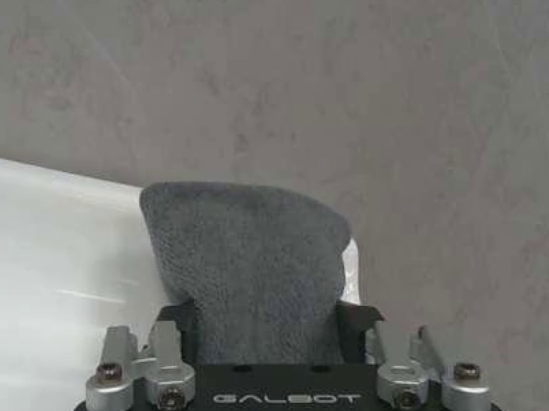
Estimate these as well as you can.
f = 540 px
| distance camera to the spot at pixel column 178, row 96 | 27.3 centimetres. |
